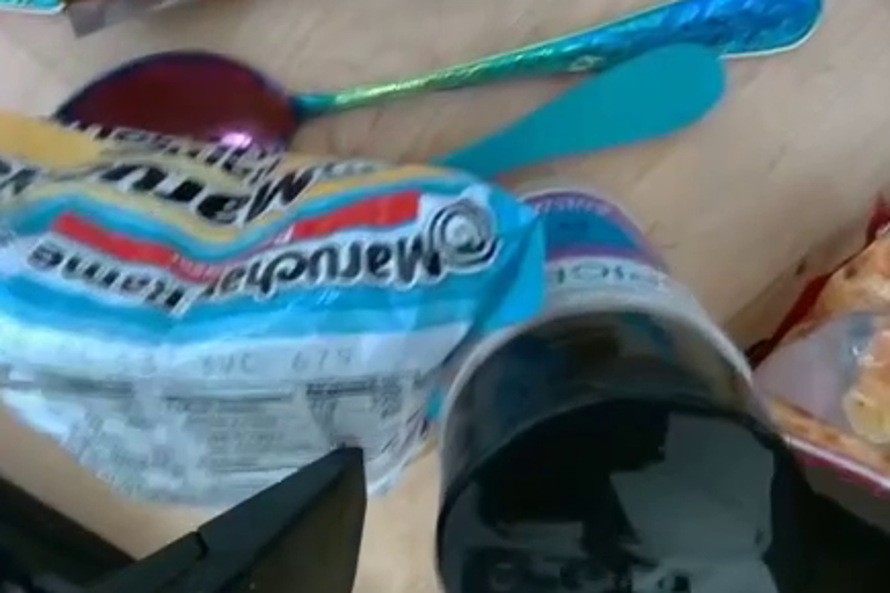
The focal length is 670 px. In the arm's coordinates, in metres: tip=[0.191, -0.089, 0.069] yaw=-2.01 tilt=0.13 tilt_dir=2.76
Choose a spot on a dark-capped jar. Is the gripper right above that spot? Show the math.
Dark-capped jar: pixel (612, 495)
Spot straight below the gripper: (544, 465)
Error right in the picture ≈ 0.005 m
Error up in the picture ≈ 0.018 m (measured parallel to the ground, though from here the point appears below the landing spot)
Picture right, in the arm's axes = (cos(yaw), sin(yaw)) = (cos(-2.01), sin(-2.01)) = (-0.425, -0.905)
Picture up, in the arm's axes = (-sin(yaw), cos(yaw)) = (0.905, -0.425)
Move = error right × picture right + error up × picture up = 0.005 × (-0.425, -0.905) + 0.018 × (0.905, -0.425) = (0.014, -0.012) m
Target = tip + move = (0.191, -0.089) + (0.014, -0.012) = (0.205, -0.101) m
Distance to move = √(0.014² + (-0.012)²) = 0.018 m
Lined up (within 0.02 m)? 0.018 < 0.02, so yes
